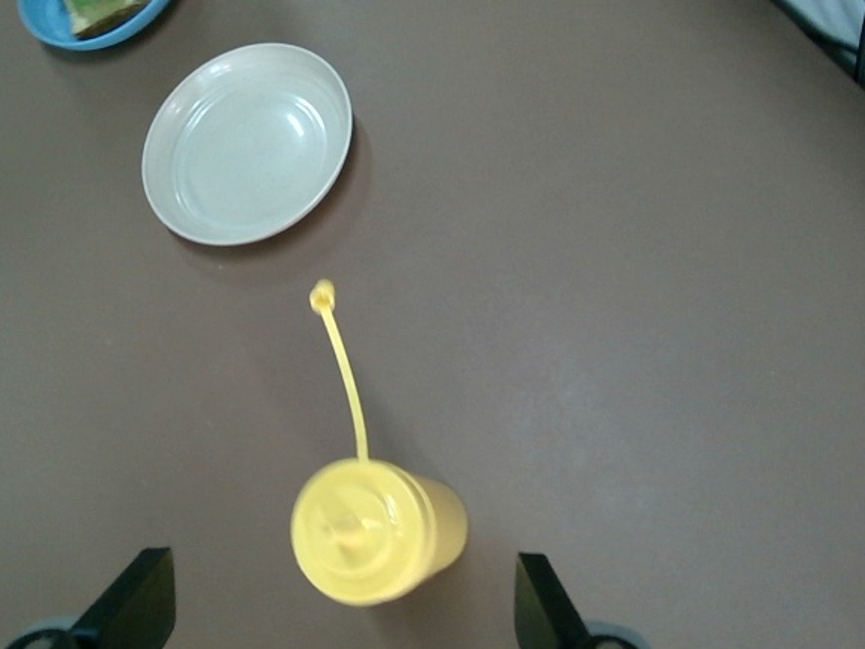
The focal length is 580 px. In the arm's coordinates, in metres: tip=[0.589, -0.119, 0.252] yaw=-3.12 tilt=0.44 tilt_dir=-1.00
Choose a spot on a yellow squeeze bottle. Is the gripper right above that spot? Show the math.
Yellow squeeze bottle: at (376, 528)
Spot straight below the gripper: (409, 545)
Offset right in the image ~ -0.013 m
Offset up in the image ~ 0.008 m
Image right, in the arm's axes = (cos(yaw), sin(yaw)) = (cos(-3.12), sin(-3.12)) = (-1.000, -0.022)
Image up, in the arm's axes = (-sin(yaw), cos(yaw)) = (0.022, -1.000)
Move = offset right * image right + offset up * image up = -0.013 * (-1.000, -0.022) + 0.008 * (0.022, -1.000) = (0.013, -0.008) m
Target = tip + move = (0.589, -0.119) + (0.013, -0.008) = (0.602, -0.127) m
Distance to move = sqrt(0.013**2 + (-0.008)**2) = 0.015 m
Lined up (within 0.02 m)? 0.015 < 0.02, so yes
